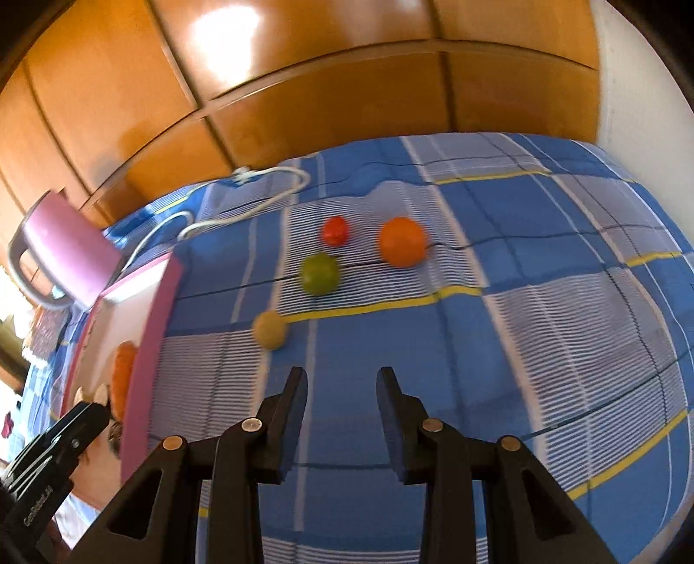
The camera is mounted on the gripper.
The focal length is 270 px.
Before I do anything, I need to know how wide the orange located at column 403, row 237 is.
3.6 cm

Would you mind estimating how wide the green tomato located at column 319, row 269 is?
3.0 cm

Estimate, in the real 3D scene, the distance from the orange located at column 403, row 237 to the tan round fruit located at column 268, row 326.
11.7 cm

Not the pixel distance, the real one: how far is the red tomato located at column 336, row 230 from the green tomato located at column 319, row 269?
5.4 cm

Between the red tomato located at column 336, row 230 and the tan round fruit located at column 268, row 326, which is nearer the lens?
the tan round fruit

